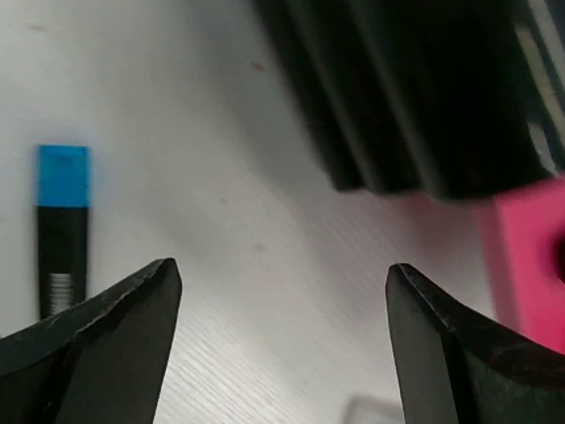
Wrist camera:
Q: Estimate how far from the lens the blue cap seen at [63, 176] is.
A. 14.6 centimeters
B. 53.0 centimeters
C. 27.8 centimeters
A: C
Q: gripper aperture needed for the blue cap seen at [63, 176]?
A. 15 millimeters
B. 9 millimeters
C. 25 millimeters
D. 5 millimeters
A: C
